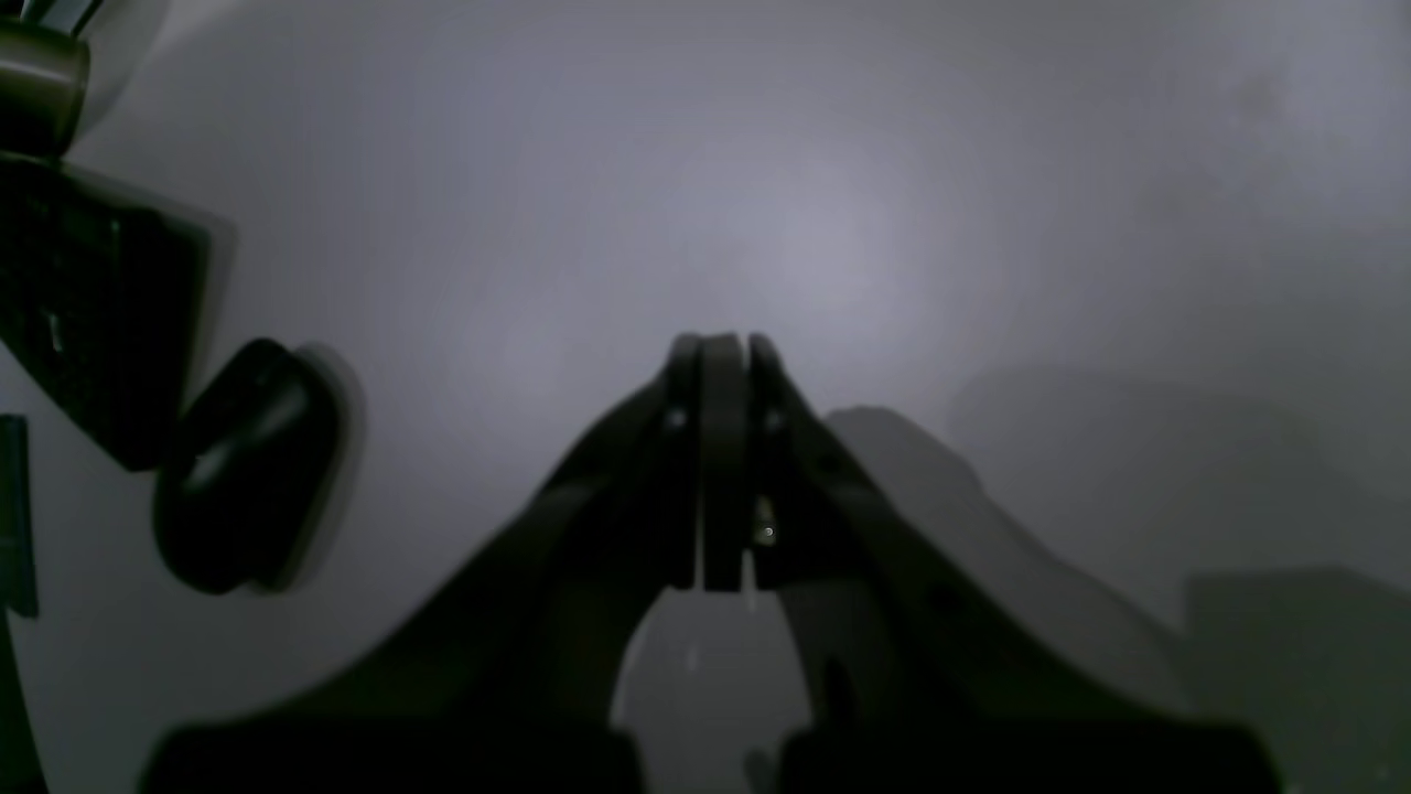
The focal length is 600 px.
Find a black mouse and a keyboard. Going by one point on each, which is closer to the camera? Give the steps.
Black mouse: pixel (251, 448), depth ≈ 23.7 cm
Keyboard: pixel (100, 260), depth ≈ 26.9 cm
Depths: 23.7 < 26.9
Answer: black mouse
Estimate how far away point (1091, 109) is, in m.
0.131
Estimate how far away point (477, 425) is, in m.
0.216
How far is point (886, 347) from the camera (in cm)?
15.2
